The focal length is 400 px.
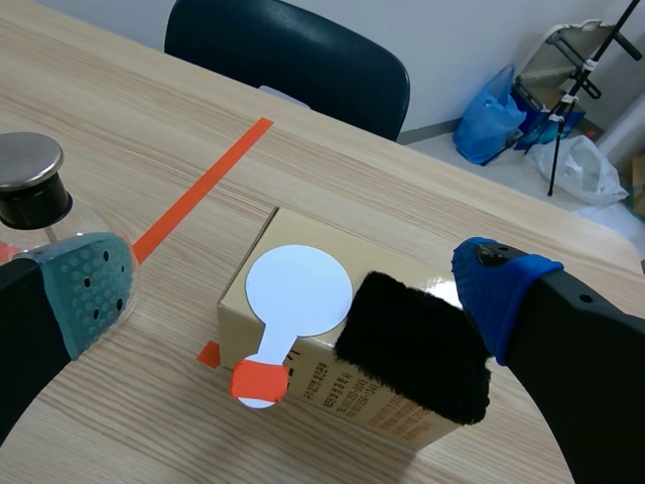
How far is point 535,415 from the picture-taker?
351 millimetres

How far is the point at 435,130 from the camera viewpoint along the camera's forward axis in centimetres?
187.2

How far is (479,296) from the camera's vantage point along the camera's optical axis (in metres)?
0.103

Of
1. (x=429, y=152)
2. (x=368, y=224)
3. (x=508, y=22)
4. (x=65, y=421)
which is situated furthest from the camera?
(x=429, y=152)

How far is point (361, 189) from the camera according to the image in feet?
1.658

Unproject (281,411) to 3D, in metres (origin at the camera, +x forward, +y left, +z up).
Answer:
(0.322, 0.039, -0.141)

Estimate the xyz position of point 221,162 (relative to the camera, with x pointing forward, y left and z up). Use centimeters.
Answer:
(49.1, 13.4, 9.5)

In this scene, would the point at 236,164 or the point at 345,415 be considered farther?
the point at 236,164

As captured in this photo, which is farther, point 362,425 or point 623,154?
point 623,154

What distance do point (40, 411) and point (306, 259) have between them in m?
0.232

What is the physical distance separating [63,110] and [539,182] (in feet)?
6.335

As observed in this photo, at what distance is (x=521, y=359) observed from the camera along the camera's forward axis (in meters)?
0.088

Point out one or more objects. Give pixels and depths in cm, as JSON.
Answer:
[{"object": "box", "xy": [332, 398], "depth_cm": 29.5}, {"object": "paddle", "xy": [299, 291], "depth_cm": 26.6}]

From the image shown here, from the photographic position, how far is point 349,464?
0.306m

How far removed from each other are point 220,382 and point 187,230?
16.8 cm

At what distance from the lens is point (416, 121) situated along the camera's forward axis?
1.737 metres

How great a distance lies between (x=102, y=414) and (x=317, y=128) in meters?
0.432

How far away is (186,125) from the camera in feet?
1.725
